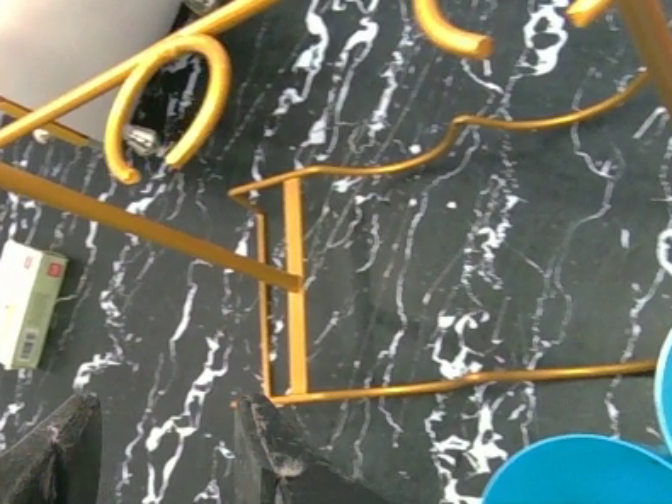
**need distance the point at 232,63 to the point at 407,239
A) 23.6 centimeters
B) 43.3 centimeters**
A

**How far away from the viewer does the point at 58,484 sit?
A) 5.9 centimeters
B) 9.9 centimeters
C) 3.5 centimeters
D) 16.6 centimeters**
B

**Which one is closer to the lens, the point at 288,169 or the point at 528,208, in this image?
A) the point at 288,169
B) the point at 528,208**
B

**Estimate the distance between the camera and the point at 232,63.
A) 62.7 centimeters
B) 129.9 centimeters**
A

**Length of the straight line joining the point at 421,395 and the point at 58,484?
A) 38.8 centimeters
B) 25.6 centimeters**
A

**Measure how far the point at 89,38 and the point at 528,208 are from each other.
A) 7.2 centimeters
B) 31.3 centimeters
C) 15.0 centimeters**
B

